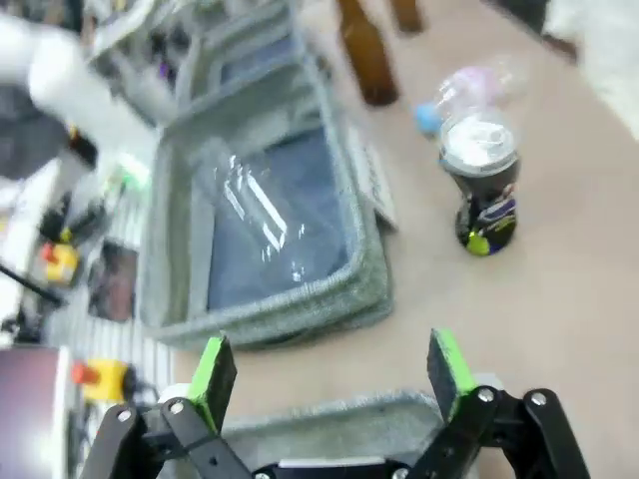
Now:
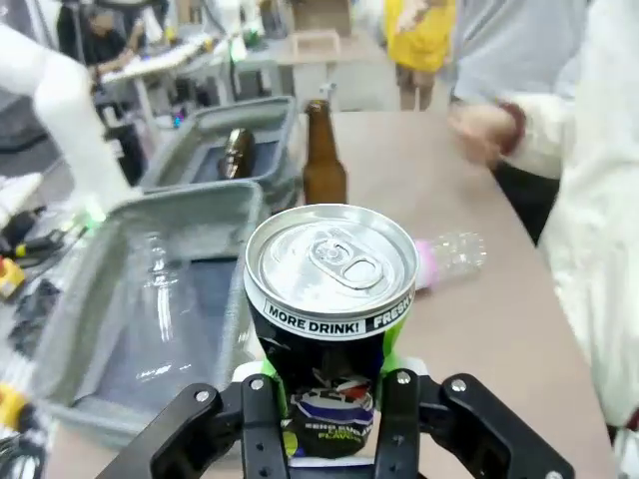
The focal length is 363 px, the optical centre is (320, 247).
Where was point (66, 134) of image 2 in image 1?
[76, 103]
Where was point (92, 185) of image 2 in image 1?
[117, 142]
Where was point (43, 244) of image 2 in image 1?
[87, 217]
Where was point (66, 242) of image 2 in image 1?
[109, 206]
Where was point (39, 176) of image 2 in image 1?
[57, 161]
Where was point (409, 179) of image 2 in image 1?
[428, 32]
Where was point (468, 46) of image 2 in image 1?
out of view
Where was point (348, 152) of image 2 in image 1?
hidden
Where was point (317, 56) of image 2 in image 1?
out of view
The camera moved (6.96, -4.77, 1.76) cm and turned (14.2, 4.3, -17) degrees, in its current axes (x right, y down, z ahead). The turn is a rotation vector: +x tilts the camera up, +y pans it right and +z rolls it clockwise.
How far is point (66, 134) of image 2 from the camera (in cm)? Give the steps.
Same point in image 1: (76, 103)
Lens distortion: too large to triangulate
Estimated depth: about 57.1 cm
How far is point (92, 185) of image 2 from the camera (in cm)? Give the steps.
Same point in image 1: (117, 142)
Lens distortion: too large to triangulate
Estimated depth: about 67.2 cm
